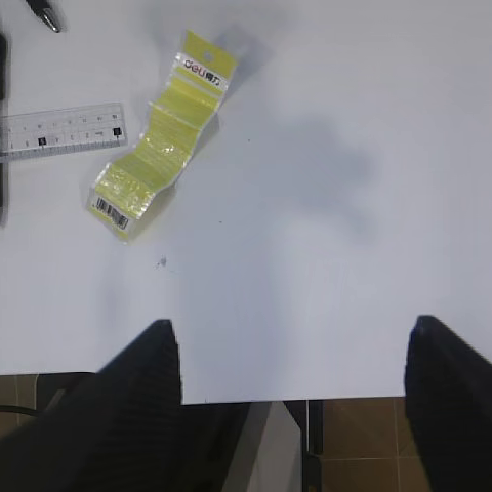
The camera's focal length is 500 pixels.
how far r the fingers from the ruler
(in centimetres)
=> It measures 29.5 centimetres.
